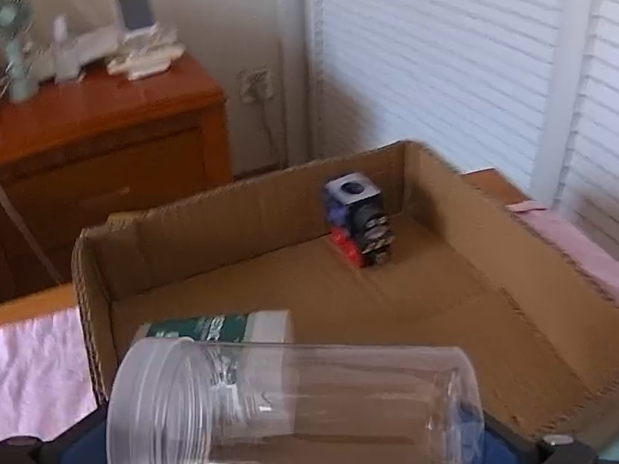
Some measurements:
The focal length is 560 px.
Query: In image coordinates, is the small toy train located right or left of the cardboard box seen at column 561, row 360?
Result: Left.
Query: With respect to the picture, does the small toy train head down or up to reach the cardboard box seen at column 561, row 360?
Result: Down.
